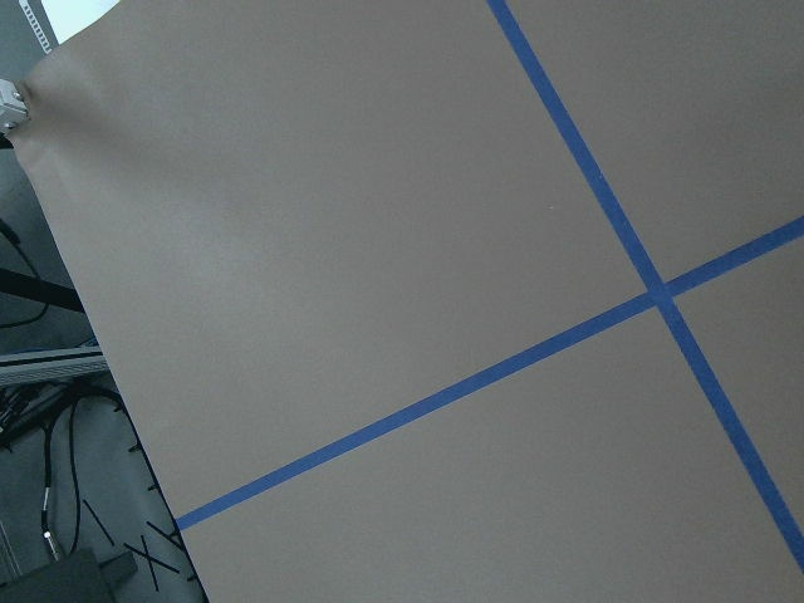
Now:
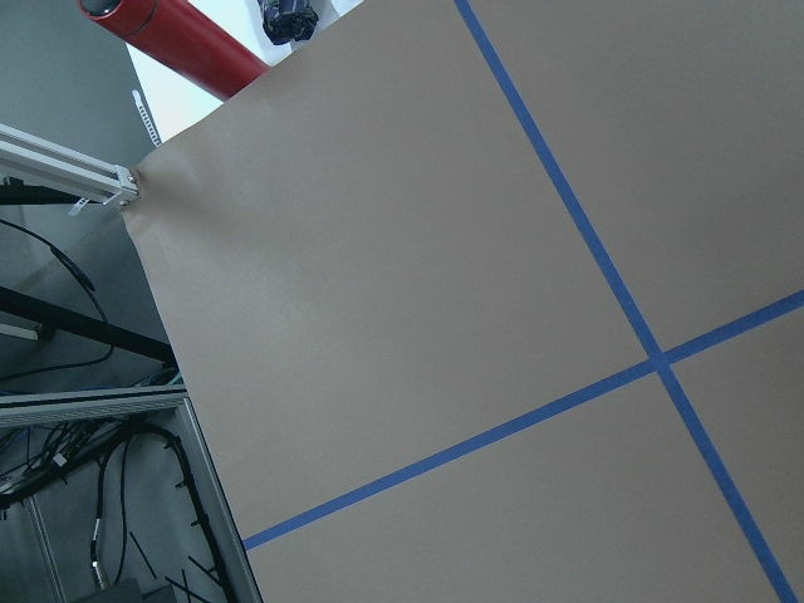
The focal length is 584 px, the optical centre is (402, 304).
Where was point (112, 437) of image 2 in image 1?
[57, 402]
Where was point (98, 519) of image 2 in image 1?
[48, 488]
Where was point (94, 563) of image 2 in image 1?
[46, 533]
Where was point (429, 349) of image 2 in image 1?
[385, 290]
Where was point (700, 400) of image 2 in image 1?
[708, 337]
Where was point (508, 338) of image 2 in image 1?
[479, 273]
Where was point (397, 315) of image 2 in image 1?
[347, 251]
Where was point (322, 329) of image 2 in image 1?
[257, 271]
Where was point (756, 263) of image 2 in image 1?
[777, 170]
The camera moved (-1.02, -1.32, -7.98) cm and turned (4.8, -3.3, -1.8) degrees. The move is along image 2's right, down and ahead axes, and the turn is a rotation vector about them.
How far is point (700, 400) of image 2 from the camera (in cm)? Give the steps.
In image 1: (708, 337)
Lens distortion: small
Without the rotation = (708, 337) rotated by (-4.8, 3.3, 1.8) degrees = (753, 399)
Shift in x = 753 − 700 = 53 px
Pixels from centre = 753 − 402 = 351 px
Depth = (focal length × move right − pixels from centre × move ahead) / shift = (584 × (-1.02) − 351 × (-7.98)) / 53 = (-595.68 − (-2800.98)) / 53 = 2205.3 / 53 = 41.6 cm
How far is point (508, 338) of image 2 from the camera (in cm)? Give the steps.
In image 1: (479, 273)
Lens distortion: small
Without the rotation = (479, 273) rotated by (-4.8, 3.3, 1.8) degrees = (514, 325)
Shift in y = 325 − 338 = -13 px
Pixels from centre = 325 − 304 = 21 px
Depth = (focal length × move down − pixels from centre × move ahead) / shift = (584 × (-1.32) − 21 × (-7.98)) / (-13) = (-770.88 − (-167.58)) / (-13) = -603.3 / (-13) = 46.4 cm
